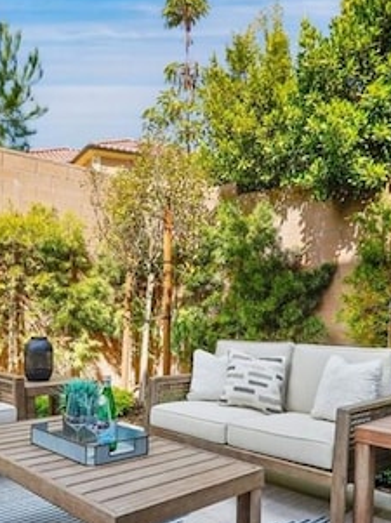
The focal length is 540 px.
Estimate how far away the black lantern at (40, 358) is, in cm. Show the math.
Opposite edges: (38, 336), (39, 381)
Physical size ≈ 36.5 cm
Size in the image = √((39 − 38)² + (381 − 336)²) = 45 px
Depth = focal length × physical size ÷ size in the image = 540 × 36.5 ÷ 45 = 438.0 cm
